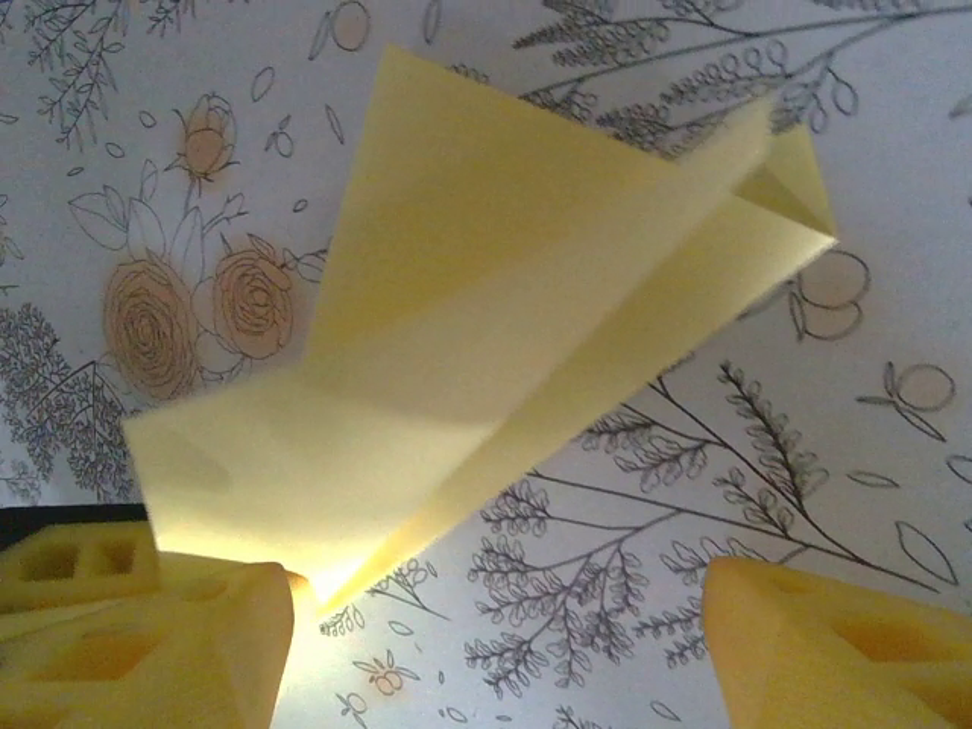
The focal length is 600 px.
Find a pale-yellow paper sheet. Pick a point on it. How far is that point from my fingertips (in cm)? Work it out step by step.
Where the fingertips would meet: at (497, 589), depth ≈ 9.3 cm
Pale-yellow paper sheet: at (524, 265), depth ≈ 10.6 cm
Ahead = object depth - fingertip depth = 10.6 - 9.3 = 1.3 cm
Right of the fingertips ≈ 0.5 cm
Down from the fingertips ≈ -5.3 cm
Total distance = √(ahead² + right² + down²) = √(1.3² + 0.5² + (-5.3)²) = 5.5 cm
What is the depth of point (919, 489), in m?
0.088
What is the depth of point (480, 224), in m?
0.109
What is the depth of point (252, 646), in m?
0.080
